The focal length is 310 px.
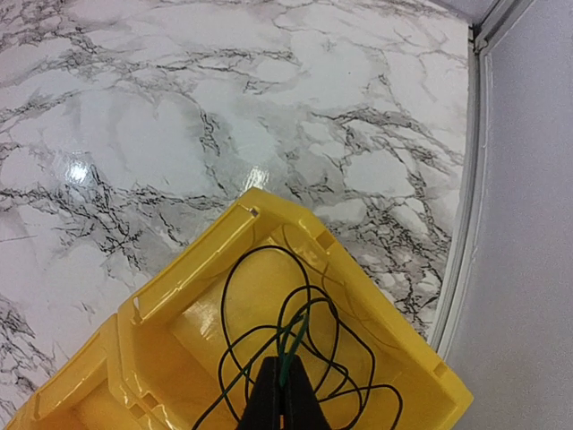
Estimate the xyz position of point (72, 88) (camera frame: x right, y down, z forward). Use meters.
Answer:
(-0.204, -0.123, 0.242)

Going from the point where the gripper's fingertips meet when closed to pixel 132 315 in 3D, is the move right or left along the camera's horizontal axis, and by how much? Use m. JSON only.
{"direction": "left", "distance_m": 0.084}

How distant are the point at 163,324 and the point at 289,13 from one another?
0.978ft

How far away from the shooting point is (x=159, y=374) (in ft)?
0.445

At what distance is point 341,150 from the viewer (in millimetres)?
234

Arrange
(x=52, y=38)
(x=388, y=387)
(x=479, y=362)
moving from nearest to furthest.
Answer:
(x=388, y=387) → (x=479, y=362) → (x=52, y=38)

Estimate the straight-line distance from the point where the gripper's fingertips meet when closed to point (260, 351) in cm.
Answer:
10.8

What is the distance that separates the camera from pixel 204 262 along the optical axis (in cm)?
16.9

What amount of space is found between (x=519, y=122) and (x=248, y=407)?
32.7cm

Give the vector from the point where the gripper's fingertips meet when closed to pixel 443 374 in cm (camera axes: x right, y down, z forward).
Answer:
(8.0, 2.8, 2.9)

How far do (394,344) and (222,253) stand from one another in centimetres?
10.4

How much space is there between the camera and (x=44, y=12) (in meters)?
0.272

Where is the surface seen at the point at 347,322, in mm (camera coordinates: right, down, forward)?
(46, 74, 197)

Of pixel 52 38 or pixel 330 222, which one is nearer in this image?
pixel 330 222

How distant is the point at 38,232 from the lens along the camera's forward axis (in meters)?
0.210

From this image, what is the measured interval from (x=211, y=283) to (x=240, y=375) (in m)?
0.065

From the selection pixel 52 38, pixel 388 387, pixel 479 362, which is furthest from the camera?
pixel 52 38

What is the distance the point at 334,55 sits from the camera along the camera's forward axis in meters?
0.256

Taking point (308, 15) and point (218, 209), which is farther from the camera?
point (308, 15)

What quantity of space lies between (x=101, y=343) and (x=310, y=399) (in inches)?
5.97

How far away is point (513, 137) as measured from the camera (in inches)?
9.44

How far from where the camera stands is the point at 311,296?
0.201 m

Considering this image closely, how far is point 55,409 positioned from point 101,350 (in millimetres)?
67

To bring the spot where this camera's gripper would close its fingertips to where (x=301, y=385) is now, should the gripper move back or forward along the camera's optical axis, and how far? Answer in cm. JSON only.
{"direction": "back", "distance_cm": 2.0}

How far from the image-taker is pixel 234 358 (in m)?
0.192

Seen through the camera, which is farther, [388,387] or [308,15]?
[308,15]

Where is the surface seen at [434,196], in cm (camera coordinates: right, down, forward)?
(12.6, -1.3, 22.9)
